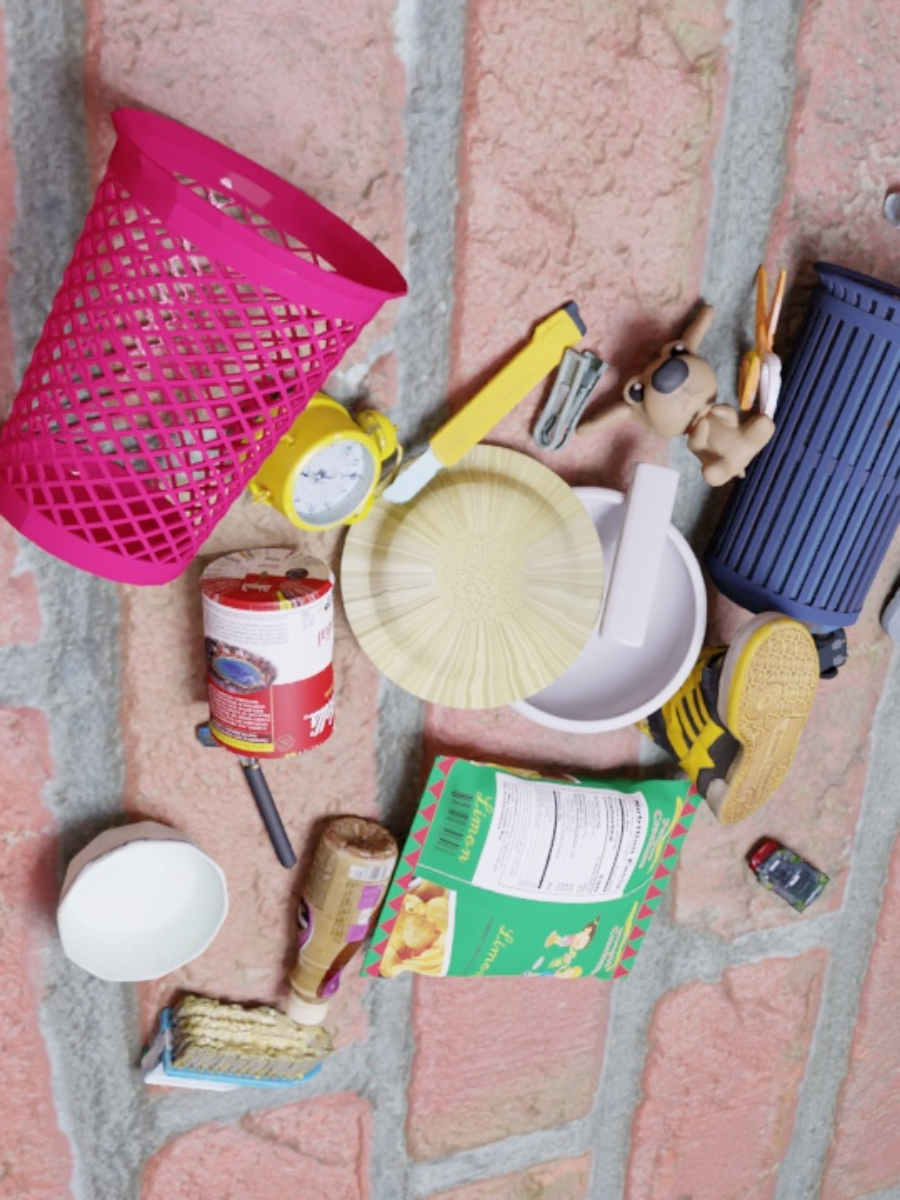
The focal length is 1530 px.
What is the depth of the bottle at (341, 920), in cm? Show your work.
Endpoints: (365, 817), (302, 1024)
Physical size ≈ 16.6 cm
Size in the image = sqrt((365 - 302)^2 + (1024 - 817)^2) = 216 px
Distance = focal length * physical size / size in the image = 1530 * 16.6 / 216 = 117.6 cm
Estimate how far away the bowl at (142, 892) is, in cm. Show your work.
Endpoints: (57, 907), (229, 907)
Physical size ≈ 12.1 cm
Size in the image = 229 - 57 = 172 px
Distance = focal length * physical size / size in the image = 1530 * 12.1 / 172 = 107.6 cm
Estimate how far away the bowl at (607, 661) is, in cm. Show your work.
Endpoints: (658, 466), (584, 734)
Physical size ≈ 20.4 cm
Size in the image = sqrt((658 - 584)^2 + (734 - 466)^2) = 278 px
Distance = focal length * physical size / size in the image = 1530 * 20.4 / 278 = 112.3 cm
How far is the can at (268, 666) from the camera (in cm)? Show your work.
Endpoints: (265, 548), (274, 758)
Physical size ≈ 14.2 cm
Size in the image = sqrt((274 - 265)^2 + (758 - 548)^2) = 210 px
Distance = focal length * physical size / size in the image = 1530 * 14.2 / 210 = 103.5 cm
